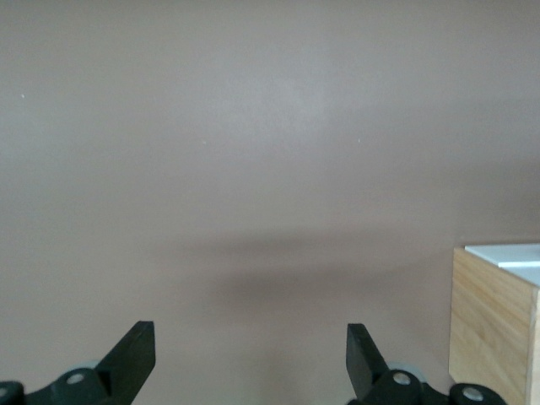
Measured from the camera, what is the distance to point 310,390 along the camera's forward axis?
2.148ft

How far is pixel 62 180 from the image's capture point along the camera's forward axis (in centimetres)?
61.2

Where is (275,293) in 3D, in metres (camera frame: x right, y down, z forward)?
(0.005, 0.167, 0.629)

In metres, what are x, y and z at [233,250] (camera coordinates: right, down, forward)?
(-0.074, 0.083, 0.620)

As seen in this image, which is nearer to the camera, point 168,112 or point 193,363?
point 168,112

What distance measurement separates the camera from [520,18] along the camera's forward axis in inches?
21.62

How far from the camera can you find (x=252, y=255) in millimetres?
620

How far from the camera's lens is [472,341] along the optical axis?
1.818ft

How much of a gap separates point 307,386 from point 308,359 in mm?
59

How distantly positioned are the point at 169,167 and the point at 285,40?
30.7cm

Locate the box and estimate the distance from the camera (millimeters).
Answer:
[493, 325], 496 millimeters

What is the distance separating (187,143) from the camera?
595 mm

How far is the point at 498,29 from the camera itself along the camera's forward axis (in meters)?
0.552

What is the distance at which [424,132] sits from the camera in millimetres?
579

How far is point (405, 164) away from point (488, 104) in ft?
0.575

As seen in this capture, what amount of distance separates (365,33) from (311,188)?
28.3cm
